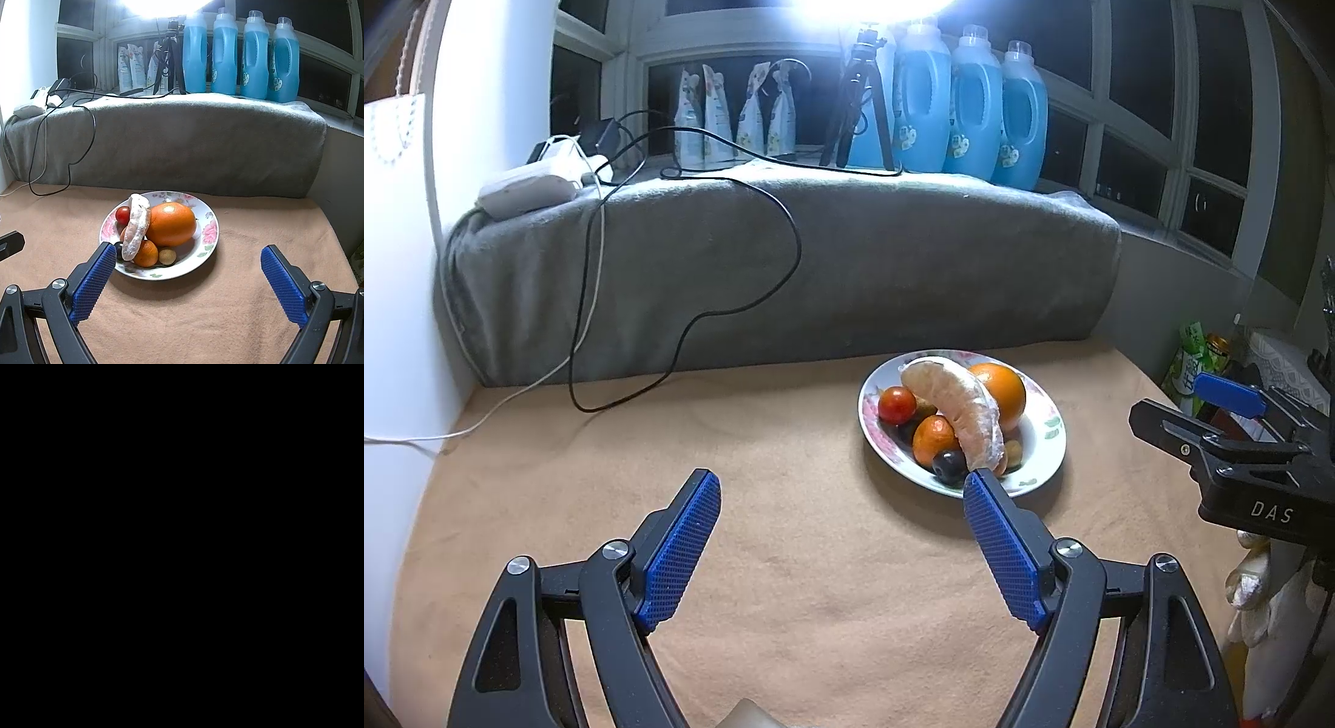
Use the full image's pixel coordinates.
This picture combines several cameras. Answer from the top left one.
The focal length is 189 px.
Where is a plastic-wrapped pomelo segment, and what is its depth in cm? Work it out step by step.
Pixel: (136, 230)
Edge pixels: (126, 226), (147, 230)
Apparent size = √((147 − 126)² + (230 − 226)²) = 21 px
True size ≈ 2.5 cm
Depth = focal length × true size / apparent size = 189 × 2.5 / 21 = 22.5 cm
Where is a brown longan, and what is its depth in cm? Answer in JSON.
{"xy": [167, 256], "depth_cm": 23.2}
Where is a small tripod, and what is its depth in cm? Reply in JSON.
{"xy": [169, 58], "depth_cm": 35.2}
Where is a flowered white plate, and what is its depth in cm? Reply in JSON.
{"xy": [210, 235], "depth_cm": 26.0}
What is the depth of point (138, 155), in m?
0.35
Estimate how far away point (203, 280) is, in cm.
22.5
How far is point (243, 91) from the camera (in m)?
0.49
